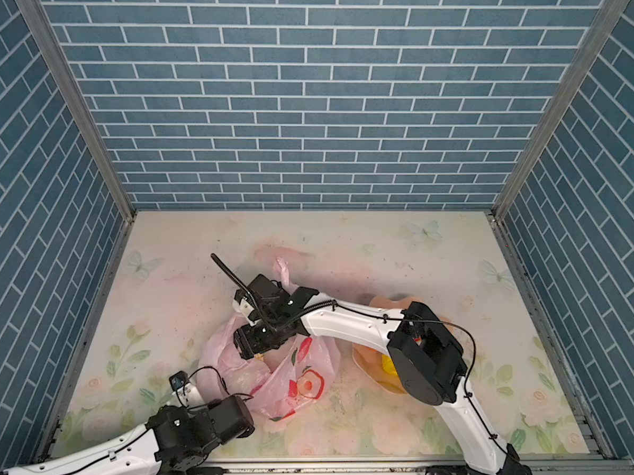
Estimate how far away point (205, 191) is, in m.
1.23
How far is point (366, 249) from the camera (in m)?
1.15
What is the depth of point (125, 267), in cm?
110.3
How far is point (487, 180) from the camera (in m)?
1.18
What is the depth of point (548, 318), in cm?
104.9
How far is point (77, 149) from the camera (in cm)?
100.0
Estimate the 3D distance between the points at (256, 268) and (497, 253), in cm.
71.1
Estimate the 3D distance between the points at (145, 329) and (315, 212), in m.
0.60
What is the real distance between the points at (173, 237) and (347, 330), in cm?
75.4
